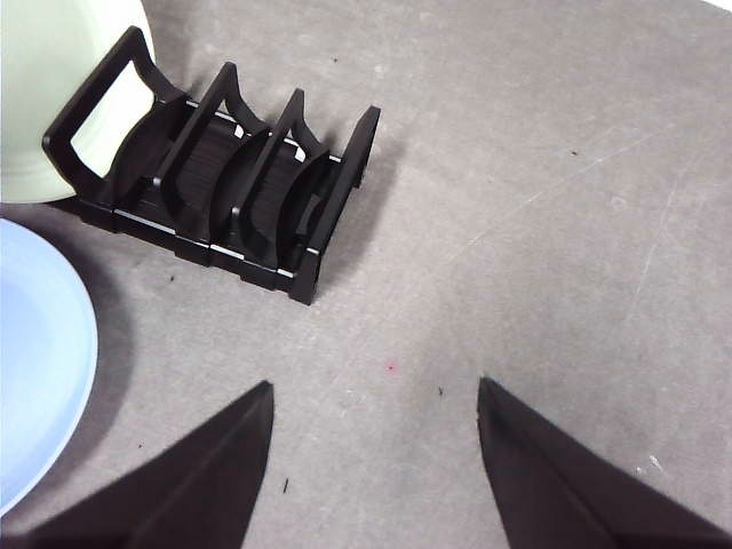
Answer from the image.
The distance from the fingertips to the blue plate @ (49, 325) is twenty-seven centimetres.
